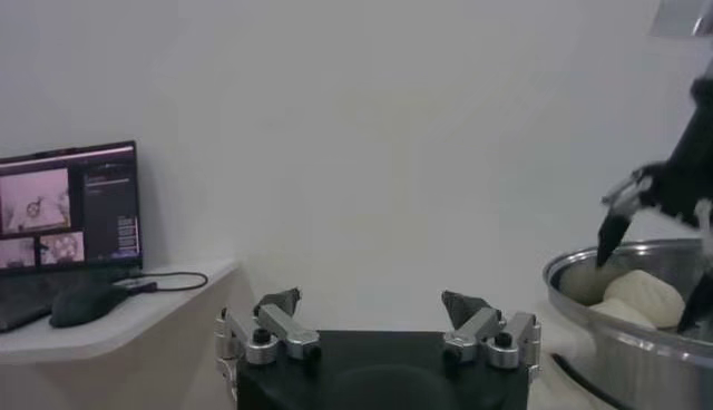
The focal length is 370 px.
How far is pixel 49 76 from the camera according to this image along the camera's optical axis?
0.764m

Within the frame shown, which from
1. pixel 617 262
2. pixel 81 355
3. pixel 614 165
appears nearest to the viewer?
pixel 81 355

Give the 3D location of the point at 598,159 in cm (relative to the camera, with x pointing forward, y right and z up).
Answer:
(64.1, 42.4, 8.2)

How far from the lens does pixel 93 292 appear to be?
49.1 centimetres

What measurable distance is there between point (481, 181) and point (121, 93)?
74.0 centimetres

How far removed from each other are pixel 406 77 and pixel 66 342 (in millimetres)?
626

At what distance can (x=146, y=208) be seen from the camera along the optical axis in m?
0.763

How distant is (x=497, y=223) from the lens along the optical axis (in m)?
0.676

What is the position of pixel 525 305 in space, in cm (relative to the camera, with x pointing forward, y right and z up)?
(68.4, 31.3, -18.6)

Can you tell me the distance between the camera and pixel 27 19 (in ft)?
2.485

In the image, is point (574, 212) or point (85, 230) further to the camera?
point (85, 230)

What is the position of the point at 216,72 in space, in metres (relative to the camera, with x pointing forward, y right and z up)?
(0.714, -0.277, 0.261)

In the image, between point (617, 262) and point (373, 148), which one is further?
point (373, 148)

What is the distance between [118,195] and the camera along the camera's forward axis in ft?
2.361

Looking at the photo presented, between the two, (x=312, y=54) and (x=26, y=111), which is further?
(x=26, y=111)

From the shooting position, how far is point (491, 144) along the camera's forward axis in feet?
2.173

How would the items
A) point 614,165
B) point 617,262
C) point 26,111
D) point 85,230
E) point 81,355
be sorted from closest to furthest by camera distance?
1. point 81,355
2. point 617,262
3. point 614,165
4. point 85,230
5. point 26,111

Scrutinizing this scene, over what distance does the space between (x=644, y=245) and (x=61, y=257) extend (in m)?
0.995

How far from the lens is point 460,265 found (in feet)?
2.271

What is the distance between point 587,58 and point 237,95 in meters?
0.638

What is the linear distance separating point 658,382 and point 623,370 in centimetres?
2.3

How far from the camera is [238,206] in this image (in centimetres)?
73.6

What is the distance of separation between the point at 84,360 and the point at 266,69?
0.775 m
